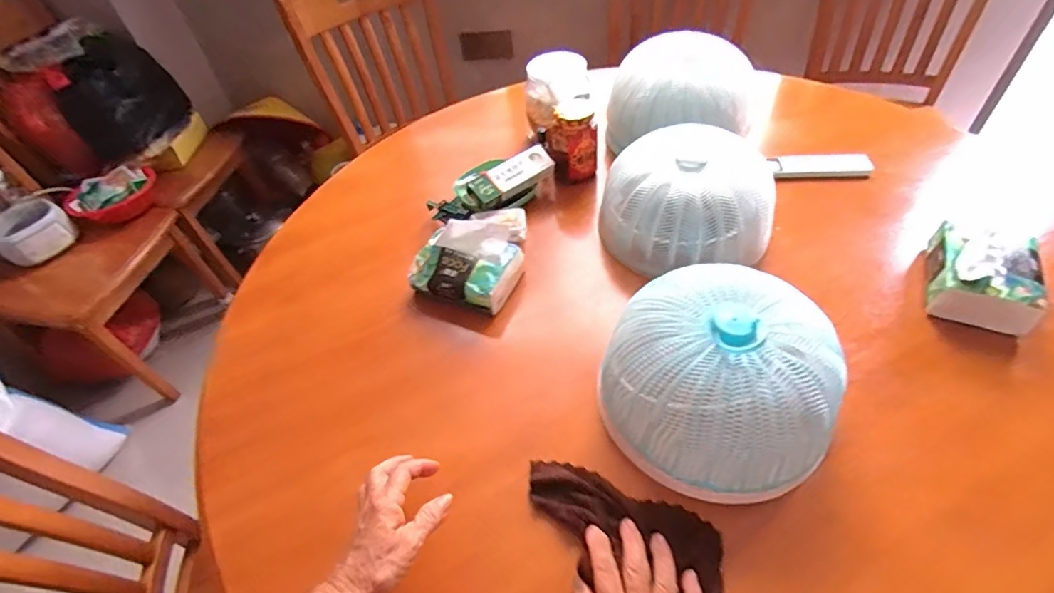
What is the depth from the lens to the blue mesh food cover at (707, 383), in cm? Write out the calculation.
Edge pixels: (598, 383), (847, 383)
Actual size across the view ~ 25.5 cm
Apparent size = 847 - 598 = 249 px
Focal length ~ 510 px
Depth = focal length * actual size / apparent size = 510 * 25.5 / 249 = 52.2 cm
